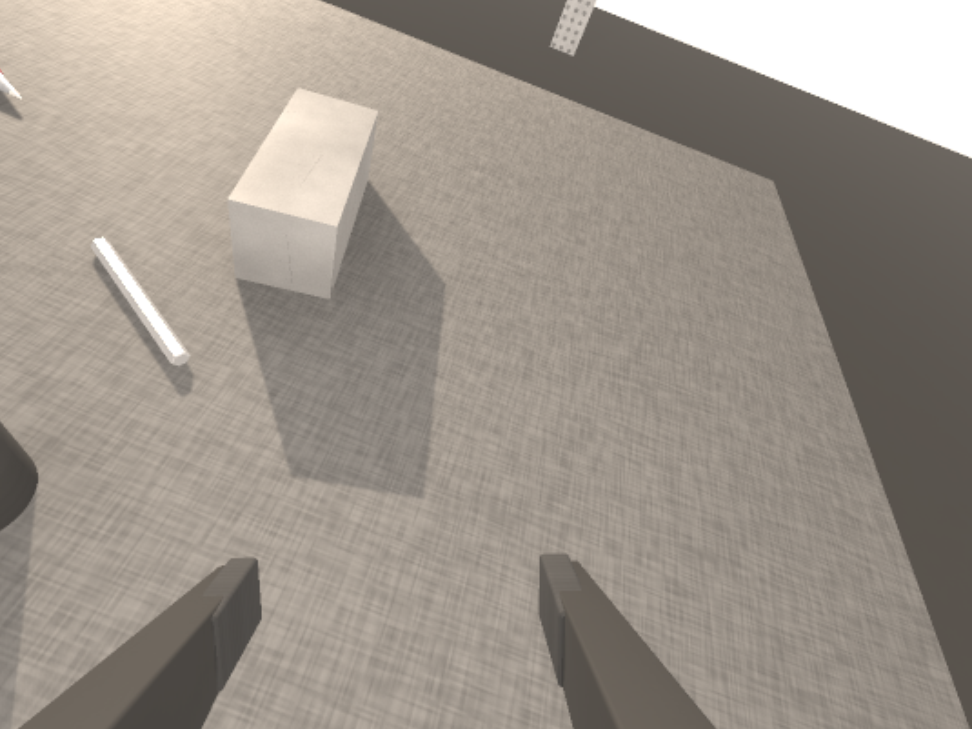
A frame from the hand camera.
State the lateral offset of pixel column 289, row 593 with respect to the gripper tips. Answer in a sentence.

I need to move sideways to line up with pixel column 289, row 593, and the move is 36 mm to the left.

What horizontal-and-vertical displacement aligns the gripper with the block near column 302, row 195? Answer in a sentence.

Pointing the fingers straight at the block near column 302, row 195 calls for a shift of 47 mm to the left and 99 mm up.

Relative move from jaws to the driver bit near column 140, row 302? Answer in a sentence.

Seen from the gripper's frame, the fingertips reach the driver bit near column 140, row 302 by moving 106 mm to the left, 57 mm up and 89 mm forward.

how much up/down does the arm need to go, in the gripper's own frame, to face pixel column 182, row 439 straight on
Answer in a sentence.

For the arm to point straight at pixel column 182, row 439, its up/down shift in the gripper's own frame is 13 mm up.

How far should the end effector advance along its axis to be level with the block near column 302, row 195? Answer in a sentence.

The approach depth from the fingertips to the block near column 302, row 195 is about 105 mm.

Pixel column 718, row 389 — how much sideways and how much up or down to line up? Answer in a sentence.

You point straight at pixel column 718, row 389 after moving 146 mm to the right and 12 mm up.

